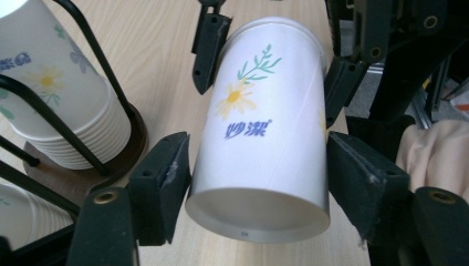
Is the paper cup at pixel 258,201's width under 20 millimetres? nope
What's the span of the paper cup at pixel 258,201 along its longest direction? I'd guess 84 millimetres.
